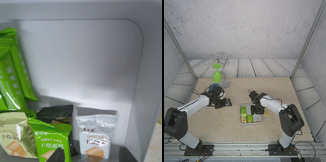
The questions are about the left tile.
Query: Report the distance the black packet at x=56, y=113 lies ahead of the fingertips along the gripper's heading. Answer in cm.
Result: Approximately 4.4 cm.
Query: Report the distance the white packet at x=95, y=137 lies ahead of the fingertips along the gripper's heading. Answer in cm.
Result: Approximately 3.3 cm.
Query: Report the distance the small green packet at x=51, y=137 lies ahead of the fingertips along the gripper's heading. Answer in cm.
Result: Approximately 1.9 cm.
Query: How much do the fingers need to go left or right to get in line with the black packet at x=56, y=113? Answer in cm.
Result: I'd say 4.9 cm to the left.
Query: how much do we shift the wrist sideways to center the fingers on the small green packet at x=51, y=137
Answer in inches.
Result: Estimate: 1.9 in to the left.
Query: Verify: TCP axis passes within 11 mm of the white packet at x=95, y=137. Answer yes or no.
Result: no
